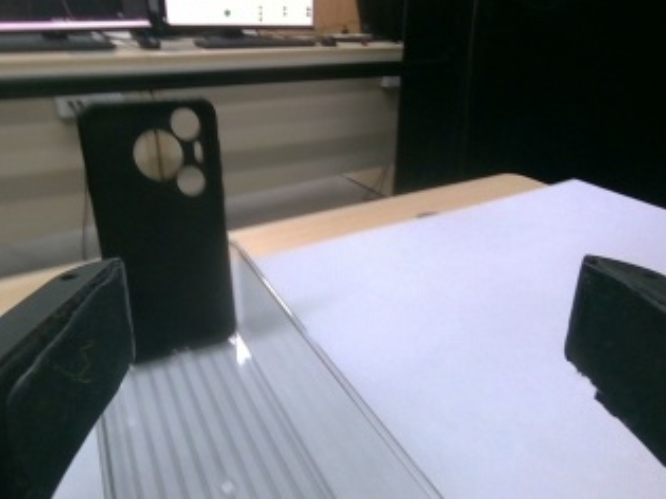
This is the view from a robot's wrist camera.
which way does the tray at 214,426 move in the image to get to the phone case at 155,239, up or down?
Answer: up
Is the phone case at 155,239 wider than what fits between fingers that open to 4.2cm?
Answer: yep
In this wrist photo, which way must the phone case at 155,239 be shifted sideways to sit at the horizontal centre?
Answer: right
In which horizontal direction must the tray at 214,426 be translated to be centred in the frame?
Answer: right
